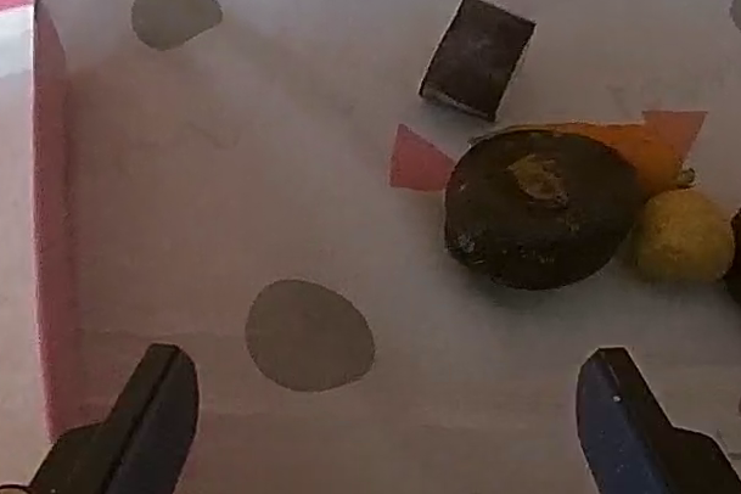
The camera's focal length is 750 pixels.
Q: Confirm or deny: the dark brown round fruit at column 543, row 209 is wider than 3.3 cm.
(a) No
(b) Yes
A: b
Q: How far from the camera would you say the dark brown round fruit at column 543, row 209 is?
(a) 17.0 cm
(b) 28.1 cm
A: a
